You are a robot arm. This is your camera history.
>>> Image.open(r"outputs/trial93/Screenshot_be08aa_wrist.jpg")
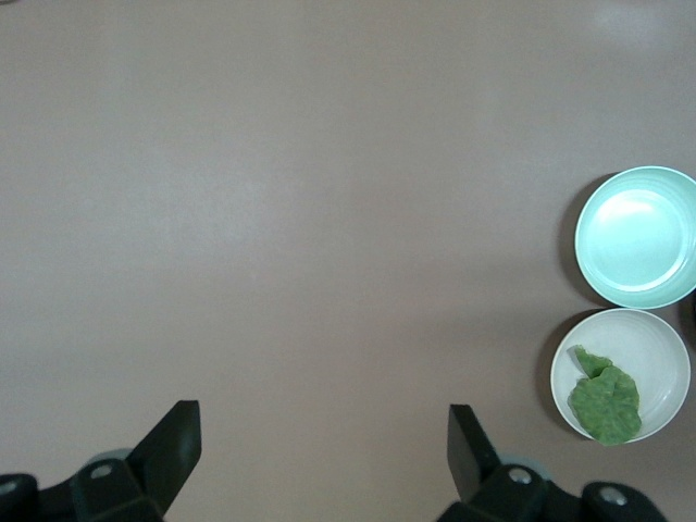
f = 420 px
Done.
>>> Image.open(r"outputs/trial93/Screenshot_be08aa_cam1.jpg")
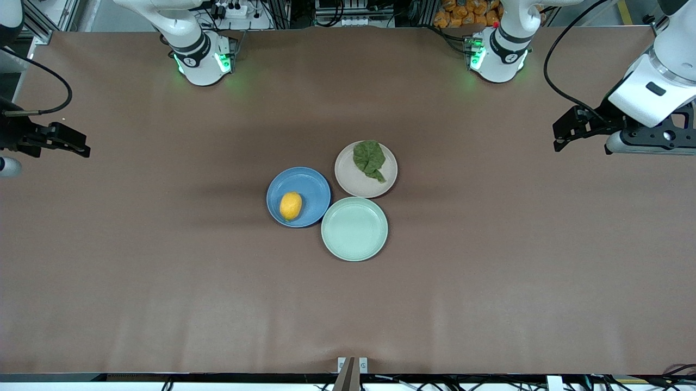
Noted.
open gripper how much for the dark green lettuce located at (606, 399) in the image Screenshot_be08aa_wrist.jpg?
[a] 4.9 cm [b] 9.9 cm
[b]
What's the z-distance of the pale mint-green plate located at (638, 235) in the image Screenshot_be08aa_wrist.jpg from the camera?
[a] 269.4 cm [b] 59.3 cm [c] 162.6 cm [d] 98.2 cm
[b]
